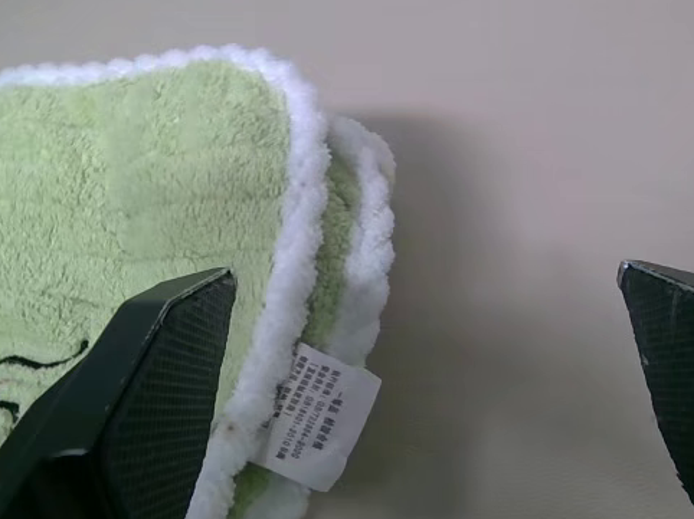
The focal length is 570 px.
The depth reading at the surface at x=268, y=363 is 0.117 m.
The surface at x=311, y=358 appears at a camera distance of 0.122 m.
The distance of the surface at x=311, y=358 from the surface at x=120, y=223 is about 0.070 m.
